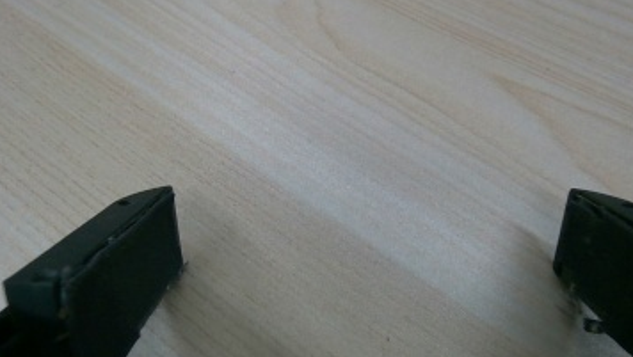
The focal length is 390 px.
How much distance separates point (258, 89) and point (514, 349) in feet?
0.332

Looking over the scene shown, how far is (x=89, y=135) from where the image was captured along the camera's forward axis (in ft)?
0.392

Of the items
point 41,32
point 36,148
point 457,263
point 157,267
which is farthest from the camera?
point 41,32

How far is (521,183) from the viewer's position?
4.21 inches

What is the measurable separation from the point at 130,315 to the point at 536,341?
8.8 centimetres

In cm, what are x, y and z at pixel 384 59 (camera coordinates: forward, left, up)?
(12.8, -2.3, 4.0)

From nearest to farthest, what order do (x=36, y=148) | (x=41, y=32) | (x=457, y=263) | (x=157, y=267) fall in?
(x=157, y=267) < (x=457, y=263) < (x=36, y=148) < (x=41, y=32)

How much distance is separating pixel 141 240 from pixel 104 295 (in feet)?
0.039

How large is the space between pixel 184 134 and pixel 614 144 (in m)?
0.129

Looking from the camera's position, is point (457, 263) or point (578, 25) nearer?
point (457, 263)

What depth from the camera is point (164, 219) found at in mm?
79

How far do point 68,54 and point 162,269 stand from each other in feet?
0.322

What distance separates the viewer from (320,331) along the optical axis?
92 millimetres

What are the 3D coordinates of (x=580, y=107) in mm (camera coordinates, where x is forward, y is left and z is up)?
(117, -83, 22)

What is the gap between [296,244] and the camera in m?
0.102

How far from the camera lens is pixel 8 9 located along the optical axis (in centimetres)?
14.5

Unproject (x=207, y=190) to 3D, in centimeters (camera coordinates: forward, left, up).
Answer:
(11.0, 3.1, -0.3)

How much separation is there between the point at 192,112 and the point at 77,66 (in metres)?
0.046

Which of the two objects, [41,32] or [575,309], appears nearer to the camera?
[575,309]

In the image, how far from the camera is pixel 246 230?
104 millimetres

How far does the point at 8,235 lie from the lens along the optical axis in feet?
0.349

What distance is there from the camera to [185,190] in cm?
11.0

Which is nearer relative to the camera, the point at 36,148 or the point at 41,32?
the point at 36,148
